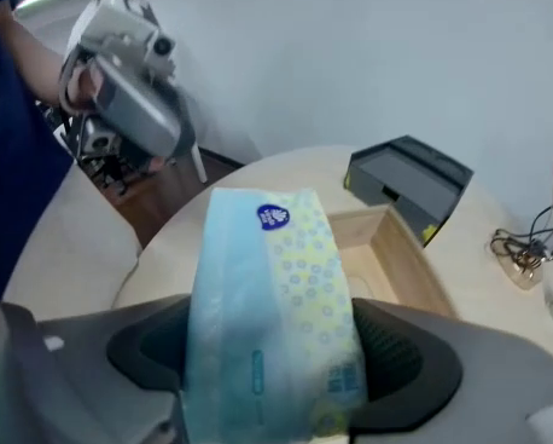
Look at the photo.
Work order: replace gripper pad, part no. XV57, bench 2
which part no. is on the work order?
The part number is XV57.
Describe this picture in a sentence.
A gripper holds a soft light-blue and yellow pack above a round pale table with a wooden box and a dark grey bin on it, while a person at the left holds a grey device.
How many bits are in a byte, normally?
Eight bits
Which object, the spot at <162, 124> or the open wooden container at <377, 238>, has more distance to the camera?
open wooden container at <377, 238>
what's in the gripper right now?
It's holding a soft plastic pack, light blue and pale yellow.
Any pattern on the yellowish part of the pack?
Yes, it has small bluish-grey ring-like shapes scattered over it.
